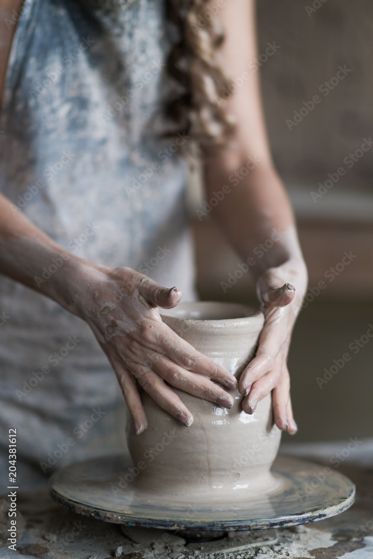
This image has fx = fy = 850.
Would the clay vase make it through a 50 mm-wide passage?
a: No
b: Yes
a
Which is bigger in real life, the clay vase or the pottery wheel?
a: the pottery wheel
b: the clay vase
a
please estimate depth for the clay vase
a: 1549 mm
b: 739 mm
b
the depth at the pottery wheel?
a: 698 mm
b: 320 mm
a
